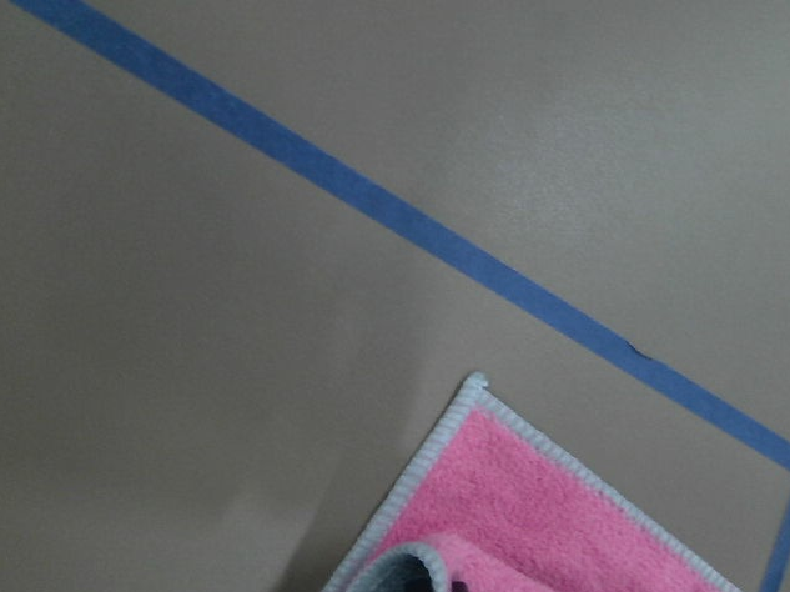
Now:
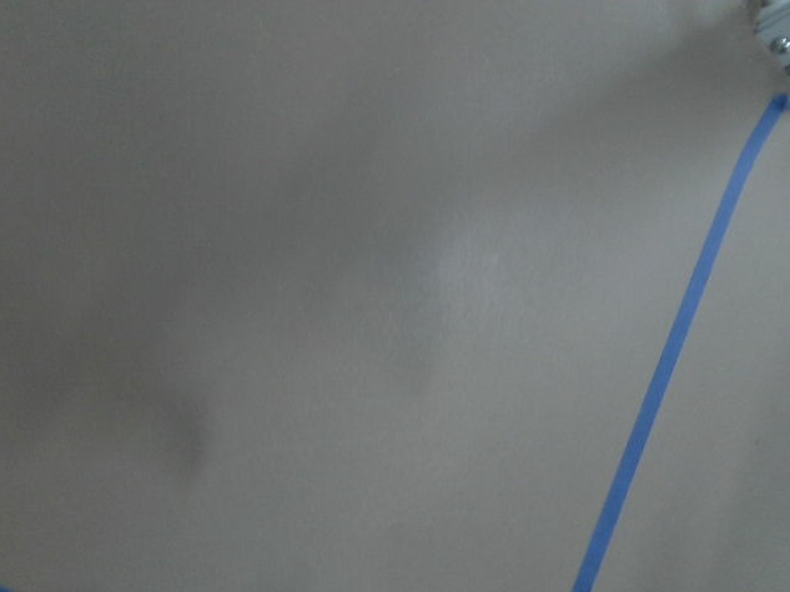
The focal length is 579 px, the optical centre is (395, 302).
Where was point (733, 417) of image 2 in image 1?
out of view
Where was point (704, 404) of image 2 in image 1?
out of view
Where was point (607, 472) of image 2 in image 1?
out of view
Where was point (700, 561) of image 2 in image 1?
out of view
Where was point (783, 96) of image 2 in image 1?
out of view
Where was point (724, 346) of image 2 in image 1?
out of view
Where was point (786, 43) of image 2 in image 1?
out of view
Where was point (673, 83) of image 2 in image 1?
out of view
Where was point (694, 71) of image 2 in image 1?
out of view
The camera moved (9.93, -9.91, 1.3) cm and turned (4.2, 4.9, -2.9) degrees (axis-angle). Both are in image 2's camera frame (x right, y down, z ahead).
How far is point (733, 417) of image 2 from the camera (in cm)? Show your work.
In image 1: out of view, so can't triangulate
Estimated depth ≈ 29.1 cm
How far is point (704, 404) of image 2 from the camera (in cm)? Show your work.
In image 1: out of view, so can't triangulate
Estimated depth ≈ 28.4 cm
